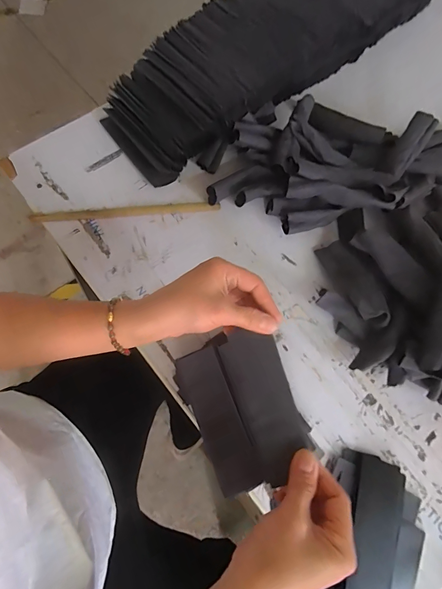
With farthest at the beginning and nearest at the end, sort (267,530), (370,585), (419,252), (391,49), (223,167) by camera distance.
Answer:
(391,49) → (223,167) → (419,252) → (370,585) → (267,530)

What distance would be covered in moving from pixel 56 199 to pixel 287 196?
328 millimetres

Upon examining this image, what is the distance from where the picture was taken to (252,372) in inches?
13.88

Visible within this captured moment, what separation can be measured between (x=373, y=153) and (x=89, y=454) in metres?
0.596

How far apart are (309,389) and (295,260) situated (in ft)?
0.597

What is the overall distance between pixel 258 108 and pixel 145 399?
0.490 metres

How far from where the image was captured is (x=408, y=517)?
42.9 cm

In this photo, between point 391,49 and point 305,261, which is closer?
point 305,261

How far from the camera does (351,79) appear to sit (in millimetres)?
689

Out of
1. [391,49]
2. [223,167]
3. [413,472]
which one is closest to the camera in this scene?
[413,472]

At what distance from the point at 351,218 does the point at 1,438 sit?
572mm

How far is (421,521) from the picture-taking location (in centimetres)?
43.8

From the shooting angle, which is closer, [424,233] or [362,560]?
[362,560]

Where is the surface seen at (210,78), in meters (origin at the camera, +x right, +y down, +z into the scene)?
(-0.018, -0.297, 0.501)

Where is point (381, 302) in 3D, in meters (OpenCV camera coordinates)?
(0.196, 0.011, 0.470)

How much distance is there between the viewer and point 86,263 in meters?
0.469

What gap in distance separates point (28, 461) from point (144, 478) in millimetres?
843

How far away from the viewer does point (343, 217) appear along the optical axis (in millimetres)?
612

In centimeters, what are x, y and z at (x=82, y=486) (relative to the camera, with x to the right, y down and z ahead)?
(-15.0, 20.7, 36.2)

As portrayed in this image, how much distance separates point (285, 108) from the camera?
0.630 m

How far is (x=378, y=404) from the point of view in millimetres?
478

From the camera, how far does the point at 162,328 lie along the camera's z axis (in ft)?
1.094
